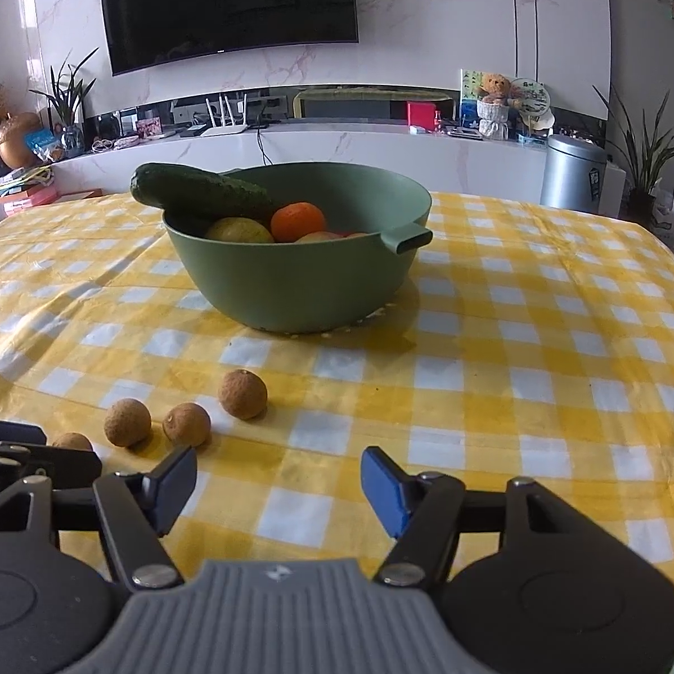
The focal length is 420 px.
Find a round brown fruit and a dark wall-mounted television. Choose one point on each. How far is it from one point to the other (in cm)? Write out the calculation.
Round brown fruit: at (241, 395), depth ≈ 22.1 cm
Dark wall-mounted television: at (160, 18), depth ≈ 142.8 cm
Gap in the image plane ≈ 165.4 cm
Depth gap = 142.8 − 22.1 = 120.7 cm
Distance = √(gap in the image plane² + depth gap²) = √(165.4² + 120.7²) = 204.8 cm
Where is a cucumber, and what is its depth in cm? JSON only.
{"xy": [188, 191], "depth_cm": 27.3}
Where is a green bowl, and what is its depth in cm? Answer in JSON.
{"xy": [325, 285], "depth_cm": 24.0}
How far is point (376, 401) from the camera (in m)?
0.234
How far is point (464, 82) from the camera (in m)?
1.399
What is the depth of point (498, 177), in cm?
142.6
